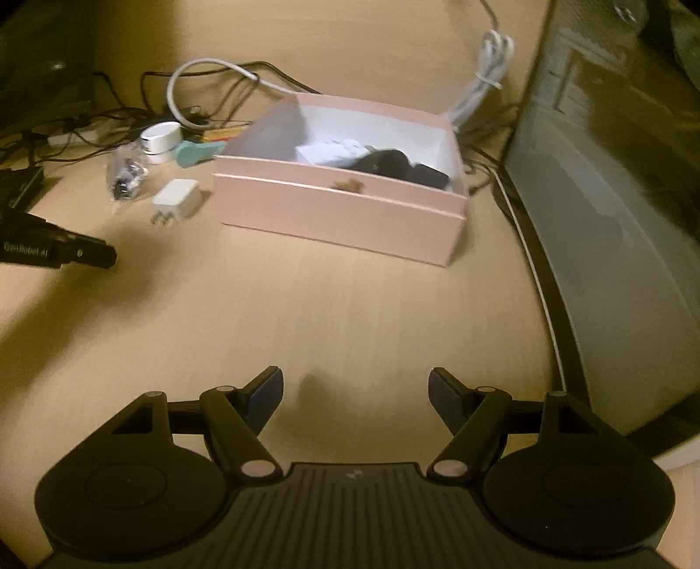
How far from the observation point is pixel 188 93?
0.399 meters

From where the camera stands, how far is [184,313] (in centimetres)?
21.5

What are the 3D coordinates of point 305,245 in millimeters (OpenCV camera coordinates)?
(-40, -43, 270)

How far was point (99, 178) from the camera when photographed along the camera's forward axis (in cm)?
32.2

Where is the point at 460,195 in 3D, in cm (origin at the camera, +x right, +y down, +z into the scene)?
(7.7, -7.3, 22.0)

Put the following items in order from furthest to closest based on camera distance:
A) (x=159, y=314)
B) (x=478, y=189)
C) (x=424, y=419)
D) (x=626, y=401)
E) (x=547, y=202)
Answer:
(x=478, y=189)
(x=547, y=202)
(x=159, y=314)
(x=424, y=419)
(x=626, y=401)

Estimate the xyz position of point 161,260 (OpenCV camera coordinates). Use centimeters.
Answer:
(-16.4, -3.1, 24.4)

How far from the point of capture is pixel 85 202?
0.944ft

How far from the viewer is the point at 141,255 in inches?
9.63

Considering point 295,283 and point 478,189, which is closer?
point 295,283

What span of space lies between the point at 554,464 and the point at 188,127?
0.487m

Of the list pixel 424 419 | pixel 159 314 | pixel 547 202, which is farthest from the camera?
pixel 547 202

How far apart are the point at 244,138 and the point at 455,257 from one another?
0.728ft

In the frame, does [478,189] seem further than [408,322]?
Yes

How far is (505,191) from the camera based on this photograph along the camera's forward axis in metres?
0.332

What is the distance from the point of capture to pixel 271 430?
0.571 feet

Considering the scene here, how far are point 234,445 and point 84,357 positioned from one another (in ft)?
0.684

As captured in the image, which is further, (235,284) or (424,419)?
(235,284)

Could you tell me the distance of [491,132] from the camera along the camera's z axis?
0.377 m

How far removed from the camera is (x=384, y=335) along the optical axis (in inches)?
8.83

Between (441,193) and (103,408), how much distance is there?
0.277 m

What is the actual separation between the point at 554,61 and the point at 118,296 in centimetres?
48.0

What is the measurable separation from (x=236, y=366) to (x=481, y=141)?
0.410 m
